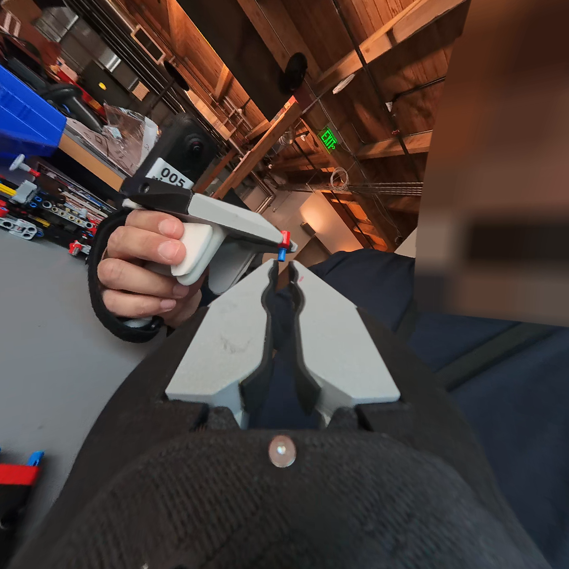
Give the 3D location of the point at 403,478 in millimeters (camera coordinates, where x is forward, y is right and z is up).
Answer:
(46, 23, -37)

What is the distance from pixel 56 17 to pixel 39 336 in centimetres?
777.4

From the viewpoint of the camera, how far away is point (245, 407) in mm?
73

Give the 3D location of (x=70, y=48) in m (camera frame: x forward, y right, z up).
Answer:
(4.652, -4.172, 4.594)

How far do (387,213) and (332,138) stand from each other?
184.7cm

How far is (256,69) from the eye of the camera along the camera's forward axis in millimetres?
3307

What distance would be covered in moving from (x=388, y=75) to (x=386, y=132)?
82.6 cm

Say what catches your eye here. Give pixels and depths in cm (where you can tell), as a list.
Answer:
- blue bin (24, 123): 40.7 cm
- blue pin (281, 255)
- grey table (46, 338): 17.4 cm

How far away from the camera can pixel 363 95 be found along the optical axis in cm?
339.5

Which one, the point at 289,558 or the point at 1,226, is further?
the point at 1,226

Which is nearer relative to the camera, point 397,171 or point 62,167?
point 62,167

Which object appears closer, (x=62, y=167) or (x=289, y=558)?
(x=289, y=558)

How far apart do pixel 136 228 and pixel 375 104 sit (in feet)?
14.16

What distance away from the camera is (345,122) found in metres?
3.97

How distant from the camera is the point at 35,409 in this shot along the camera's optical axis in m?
0.13

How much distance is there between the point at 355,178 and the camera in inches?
174.47

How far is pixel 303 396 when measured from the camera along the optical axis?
7.6cm

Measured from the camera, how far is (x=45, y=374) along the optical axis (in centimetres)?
15.4
